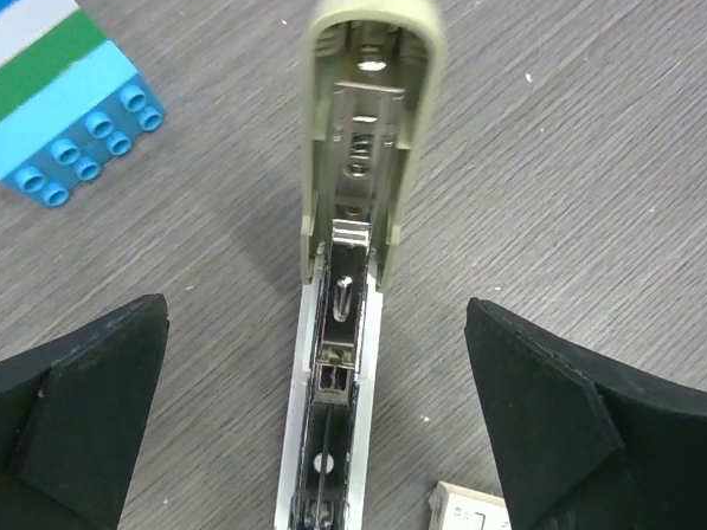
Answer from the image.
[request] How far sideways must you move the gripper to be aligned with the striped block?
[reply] Approximately 10 centimeters left.
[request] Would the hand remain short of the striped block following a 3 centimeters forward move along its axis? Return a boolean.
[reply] True
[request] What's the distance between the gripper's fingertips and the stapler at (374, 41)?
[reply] 8 centimeters away.
